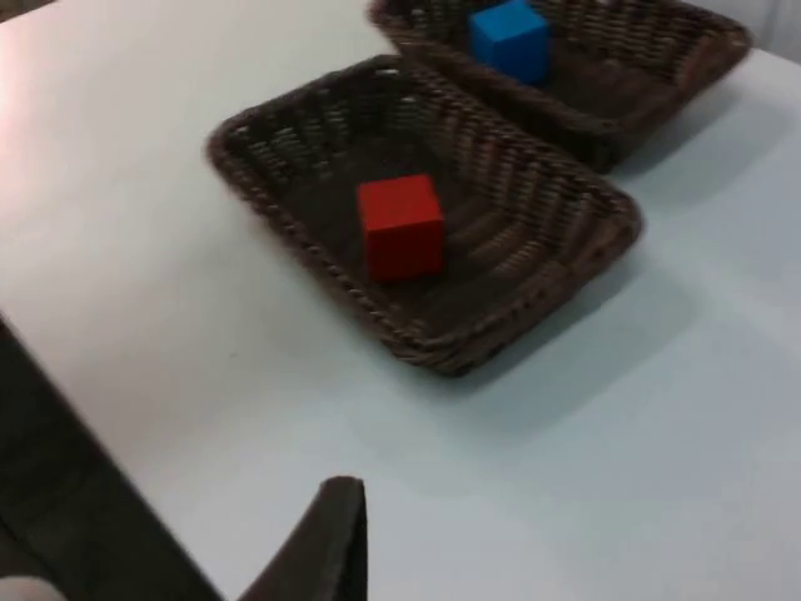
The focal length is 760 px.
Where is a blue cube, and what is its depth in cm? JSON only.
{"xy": [510, 36], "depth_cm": 63.2}
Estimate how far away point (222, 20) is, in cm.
81.9
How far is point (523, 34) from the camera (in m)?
0.64
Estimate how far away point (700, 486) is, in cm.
42.6
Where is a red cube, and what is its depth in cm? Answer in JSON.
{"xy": [401, 223], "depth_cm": 49.6}
